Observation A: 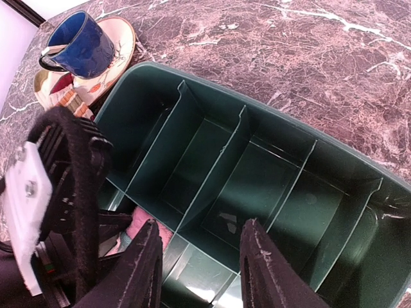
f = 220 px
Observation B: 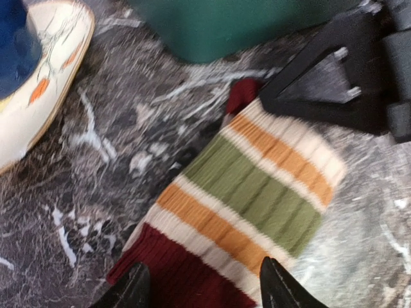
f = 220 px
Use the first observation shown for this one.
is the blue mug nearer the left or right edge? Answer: left
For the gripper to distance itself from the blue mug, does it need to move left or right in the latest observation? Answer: right
